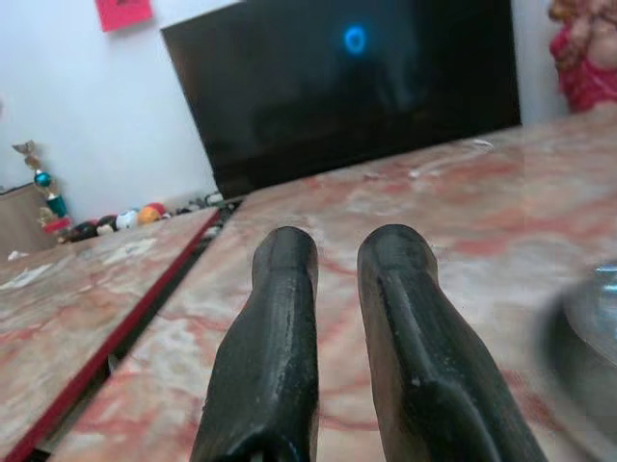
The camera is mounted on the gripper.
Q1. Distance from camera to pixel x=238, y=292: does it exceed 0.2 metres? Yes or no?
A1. yes

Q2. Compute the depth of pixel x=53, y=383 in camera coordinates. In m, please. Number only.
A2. 0.462

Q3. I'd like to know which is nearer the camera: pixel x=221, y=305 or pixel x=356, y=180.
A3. pixel x=221, y=305

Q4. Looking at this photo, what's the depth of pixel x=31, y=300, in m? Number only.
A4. 0.760

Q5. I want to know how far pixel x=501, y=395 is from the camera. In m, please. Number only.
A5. 0.059

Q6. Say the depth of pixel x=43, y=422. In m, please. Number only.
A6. 0.404

